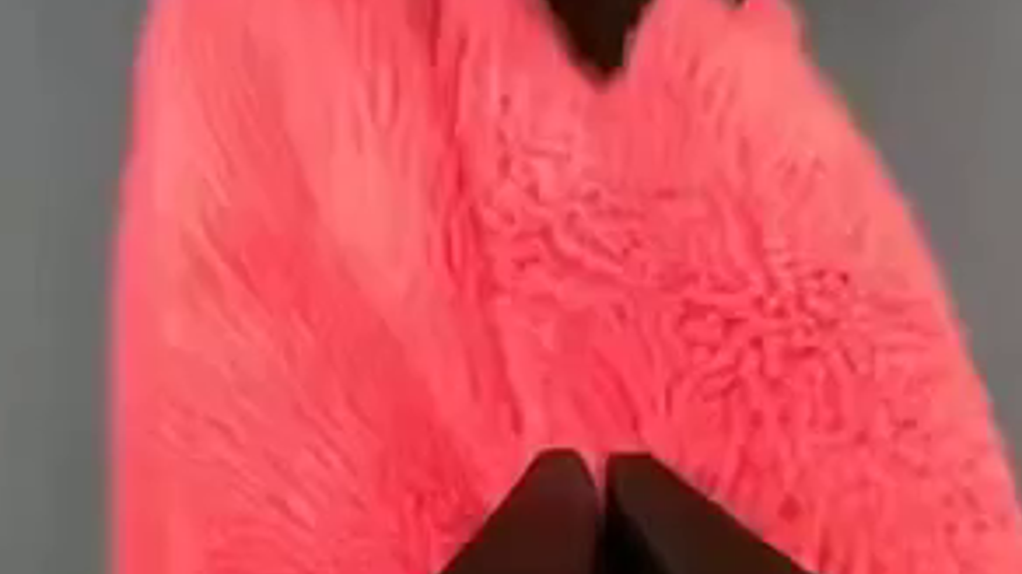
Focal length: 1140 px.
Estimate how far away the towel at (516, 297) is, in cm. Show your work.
Real size: about 9.4 cm
Opposite edges: (112, 299), (945, 296)
Size in the image = sqrt((945 - 112)^2 + (299 - 296)^2) = 833 px
Distance = focal length * real size / size in the image = 1140 * 9.4 / 833 = 12.9 cm
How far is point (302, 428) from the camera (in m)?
0.12
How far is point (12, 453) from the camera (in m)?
0.13
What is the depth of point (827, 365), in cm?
12.4
